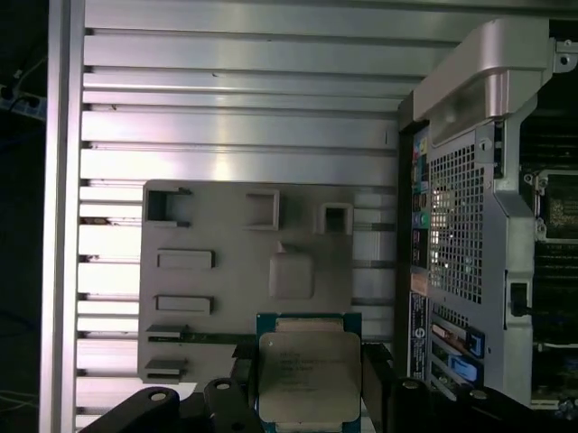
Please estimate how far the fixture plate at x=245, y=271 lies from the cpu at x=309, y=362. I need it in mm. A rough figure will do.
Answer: 231 mm.
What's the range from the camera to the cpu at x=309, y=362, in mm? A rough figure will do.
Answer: 143 mm.
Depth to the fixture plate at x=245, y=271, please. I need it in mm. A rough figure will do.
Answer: 368 mm.
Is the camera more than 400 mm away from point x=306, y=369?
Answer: No.
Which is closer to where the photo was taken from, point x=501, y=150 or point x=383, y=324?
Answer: Point x=501, y=150.
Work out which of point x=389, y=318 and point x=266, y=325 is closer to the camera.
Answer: Point x=266, y=325.
